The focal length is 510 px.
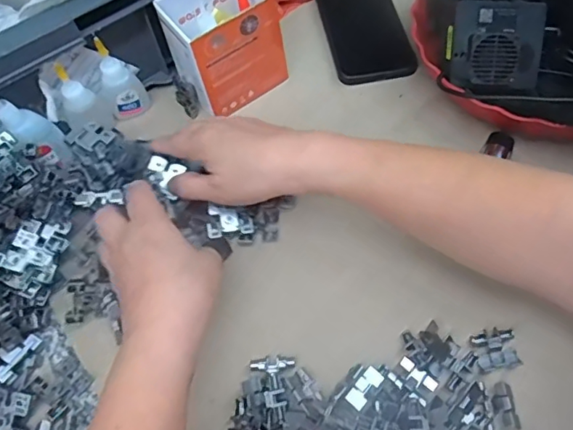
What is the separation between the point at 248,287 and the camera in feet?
1.314

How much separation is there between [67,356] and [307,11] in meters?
0.392

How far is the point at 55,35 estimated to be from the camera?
0.381 m

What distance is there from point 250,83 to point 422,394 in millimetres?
295

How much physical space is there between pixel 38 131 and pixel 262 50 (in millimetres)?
192

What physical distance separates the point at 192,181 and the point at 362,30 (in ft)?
0.796

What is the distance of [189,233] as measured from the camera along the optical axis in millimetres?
413

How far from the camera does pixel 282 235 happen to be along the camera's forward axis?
0.412 meters

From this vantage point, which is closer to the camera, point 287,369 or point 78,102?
point 287,369

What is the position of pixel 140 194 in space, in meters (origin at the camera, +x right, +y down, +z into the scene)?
(-0.102, -0.016, 0.373)

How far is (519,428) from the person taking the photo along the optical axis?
322 mm

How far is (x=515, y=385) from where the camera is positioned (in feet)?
1.100

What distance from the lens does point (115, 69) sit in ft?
1.430

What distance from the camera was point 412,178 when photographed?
33.0 centimetres

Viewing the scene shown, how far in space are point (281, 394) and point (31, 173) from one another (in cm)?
24.7

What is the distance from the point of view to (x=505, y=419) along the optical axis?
12.60 inches

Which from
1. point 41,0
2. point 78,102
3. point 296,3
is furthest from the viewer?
point 296,3

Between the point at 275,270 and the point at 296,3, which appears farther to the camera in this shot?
the point at 296,3

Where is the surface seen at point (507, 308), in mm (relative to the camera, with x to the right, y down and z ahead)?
(161, 68, 363)

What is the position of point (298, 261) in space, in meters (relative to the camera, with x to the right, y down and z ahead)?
(0.011, 0.035, 0.403)

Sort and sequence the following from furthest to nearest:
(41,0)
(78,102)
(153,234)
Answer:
(78,102) → (41,0) → (153,234)

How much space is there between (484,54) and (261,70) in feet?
0.646
